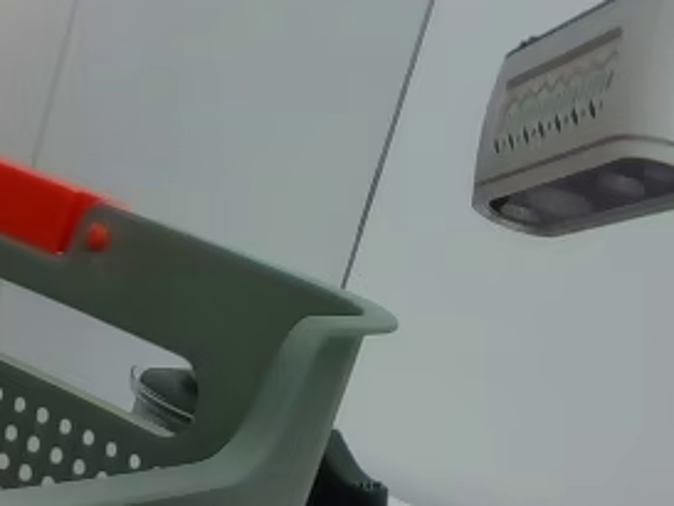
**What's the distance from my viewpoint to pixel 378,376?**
Somewhere near 994 mm.

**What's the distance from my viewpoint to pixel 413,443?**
Somewhere near 988 mm.

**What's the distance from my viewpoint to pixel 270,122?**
Somewhere near 837 mm.

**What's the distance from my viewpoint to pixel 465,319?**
Somewhere near 970 mm.

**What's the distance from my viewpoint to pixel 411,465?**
Somewhere near 990 mm.

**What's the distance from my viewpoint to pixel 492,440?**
Somewhere near 970 mm.

